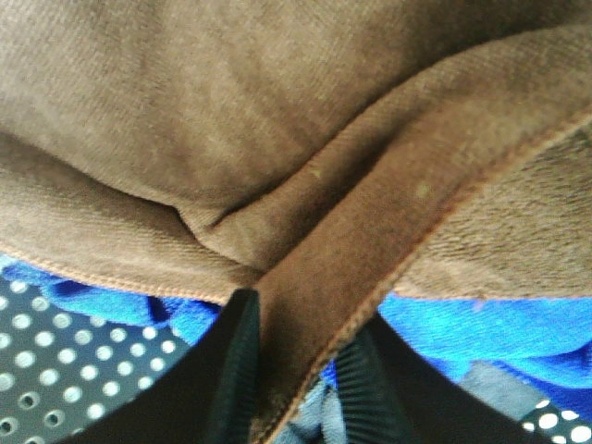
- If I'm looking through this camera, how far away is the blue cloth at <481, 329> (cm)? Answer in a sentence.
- Measured from the camera, the blue cloth at <481, 329> is 15.2 centimetres away.
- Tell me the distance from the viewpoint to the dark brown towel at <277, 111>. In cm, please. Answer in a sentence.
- From the lens, the dark brown towel at <277, 111> is about 12.8 centimetres away.
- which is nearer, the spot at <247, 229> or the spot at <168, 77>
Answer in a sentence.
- Weighing the spot at <247, 229> against the spot at <168, 77> for camera distance, the nearer is the spot at <168, 77>.
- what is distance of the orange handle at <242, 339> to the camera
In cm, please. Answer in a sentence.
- I don't see an orange handle.
